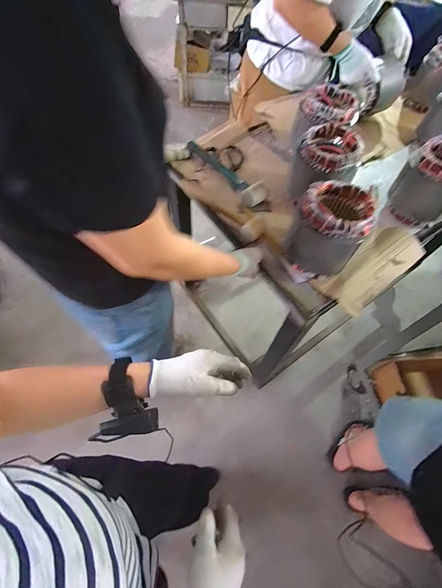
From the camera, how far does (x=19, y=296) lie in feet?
5.231

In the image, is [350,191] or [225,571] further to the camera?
[350,191]

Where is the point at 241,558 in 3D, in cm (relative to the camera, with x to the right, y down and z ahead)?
(2.5, 31.6, 34.3)

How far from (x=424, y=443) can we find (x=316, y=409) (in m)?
0.913

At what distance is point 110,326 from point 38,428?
234 millimetres

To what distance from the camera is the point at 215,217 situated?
2.531ft

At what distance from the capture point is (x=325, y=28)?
91.0cm

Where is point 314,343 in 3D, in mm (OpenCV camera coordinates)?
(421, 225, 1298)

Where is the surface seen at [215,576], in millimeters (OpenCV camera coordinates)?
(-6, 313, 318)

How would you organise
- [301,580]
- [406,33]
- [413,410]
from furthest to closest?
[301,580], [406,33], [413,410]

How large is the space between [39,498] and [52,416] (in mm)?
144

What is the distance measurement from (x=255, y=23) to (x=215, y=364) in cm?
124.5

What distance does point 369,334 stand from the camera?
1.633 meters

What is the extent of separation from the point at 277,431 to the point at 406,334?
778mm

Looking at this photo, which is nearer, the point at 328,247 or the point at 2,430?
the point at 2,430

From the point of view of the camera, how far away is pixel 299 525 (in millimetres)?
1139

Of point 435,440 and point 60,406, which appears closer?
point 60,406

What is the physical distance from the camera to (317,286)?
25.44 inches

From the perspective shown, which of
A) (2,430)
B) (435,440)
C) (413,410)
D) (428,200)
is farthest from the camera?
(428,200)

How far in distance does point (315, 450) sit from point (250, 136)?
1.316 metres

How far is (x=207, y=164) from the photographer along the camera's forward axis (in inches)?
33.79

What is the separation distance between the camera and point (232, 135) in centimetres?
93.3

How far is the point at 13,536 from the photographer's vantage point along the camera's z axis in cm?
18.5
